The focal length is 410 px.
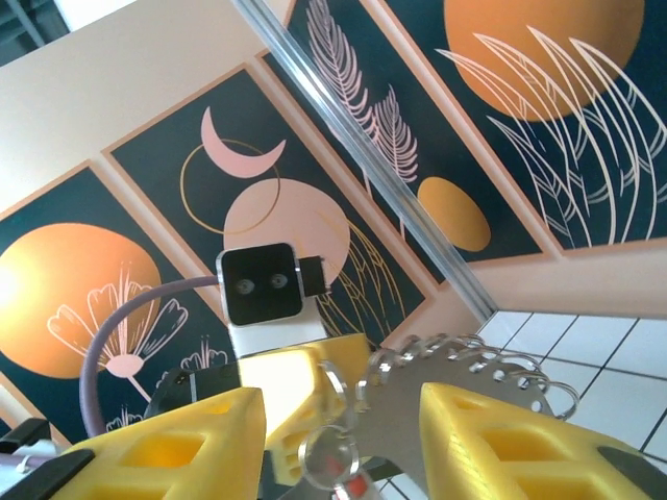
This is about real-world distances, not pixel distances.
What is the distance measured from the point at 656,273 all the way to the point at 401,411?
1.894 ft

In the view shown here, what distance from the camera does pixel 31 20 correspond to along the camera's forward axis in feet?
7.13

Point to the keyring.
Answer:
(482, 359)

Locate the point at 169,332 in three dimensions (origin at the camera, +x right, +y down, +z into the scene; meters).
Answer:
(-0.293, 0.140, 0.733)

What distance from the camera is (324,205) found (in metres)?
0.84

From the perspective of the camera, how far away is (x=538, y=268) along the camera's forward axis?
28.26 inches

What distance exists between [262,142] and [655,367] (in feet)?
2.36

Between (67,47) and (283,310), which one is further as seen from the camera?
(67,47)

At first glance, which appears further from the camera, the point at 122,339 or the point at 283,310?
the point at 122,339

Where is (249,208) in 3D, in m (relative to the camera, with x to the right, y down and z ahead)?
(-0.162, -0.088, 0.799)

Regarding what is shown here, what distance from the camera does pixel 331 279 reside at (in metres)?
0.83

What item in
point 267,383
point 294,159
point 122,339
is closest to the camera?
point 267,383

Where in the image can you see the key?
(355, 485)

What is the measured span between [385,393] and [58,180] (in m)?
0.77

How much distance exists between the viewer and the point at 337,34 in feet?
2.35

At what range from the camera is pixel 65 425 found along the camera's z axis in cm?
67.0

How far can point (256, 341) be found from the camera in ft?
0.71

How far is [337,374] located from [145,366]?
689 millimetres

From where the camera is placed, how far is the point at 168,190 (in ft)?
2.48
